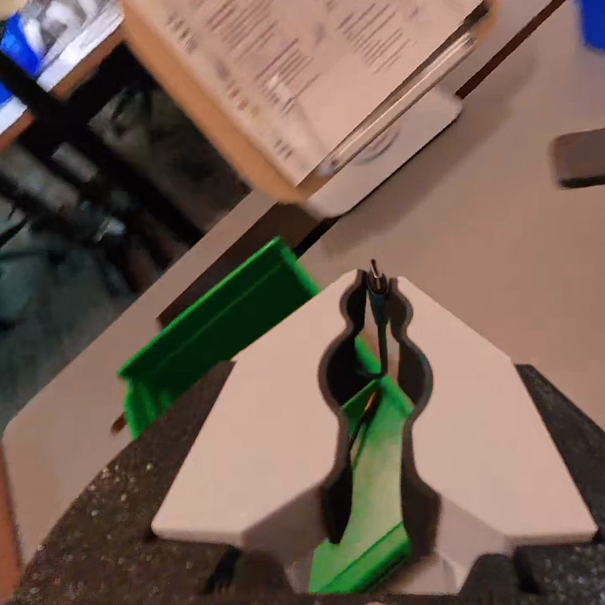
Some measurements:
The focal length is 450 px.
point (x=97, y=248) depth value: 205.5 centimeters
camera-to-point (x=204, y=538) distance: 6.5 centimeters
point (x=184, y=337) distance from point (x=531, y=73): 52.5 centimeters
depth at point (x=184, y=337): 49.1 centimeters
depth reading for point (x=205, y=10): 43.6 centimeters
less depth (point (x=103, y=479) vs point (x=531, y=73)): point (x=103, y=479)
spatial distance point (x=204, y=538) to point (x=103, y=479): 2.2 centimeters
